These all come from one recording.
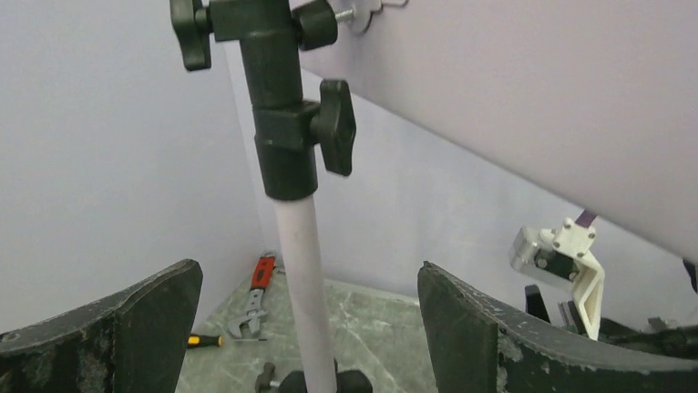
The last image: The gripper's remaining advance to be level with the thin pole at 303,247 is 26 millimetres.
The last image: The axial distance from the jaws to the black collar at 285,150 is 41 millimetres.
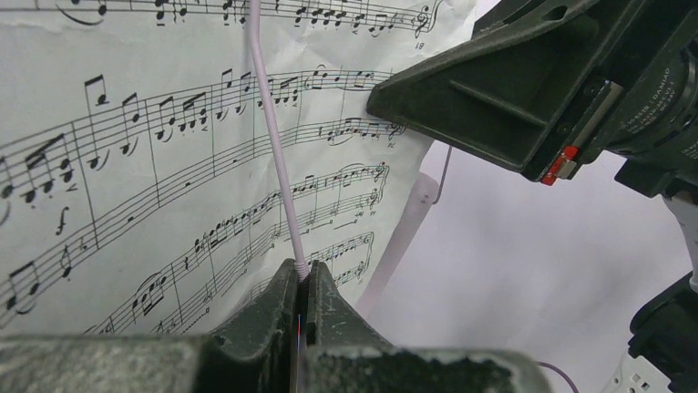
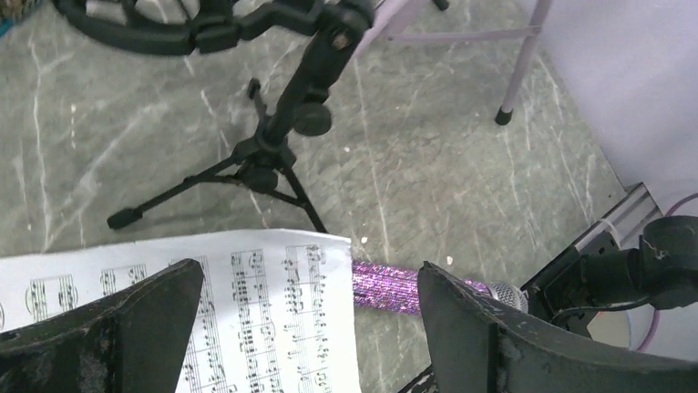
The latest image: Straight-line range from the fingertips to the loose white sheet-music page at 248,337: 173 millimetres.
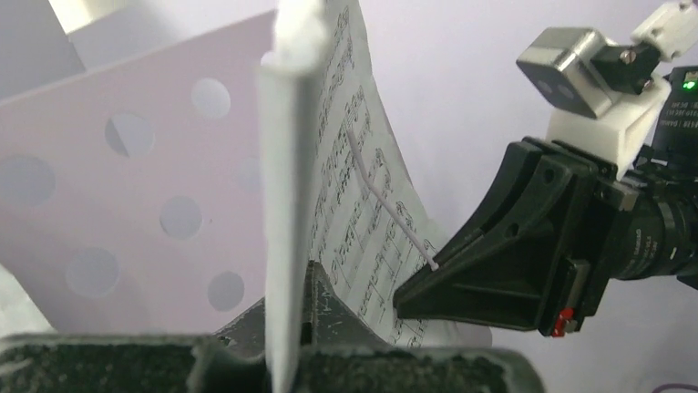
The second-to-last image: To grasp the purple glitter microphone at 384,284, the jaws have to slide right.
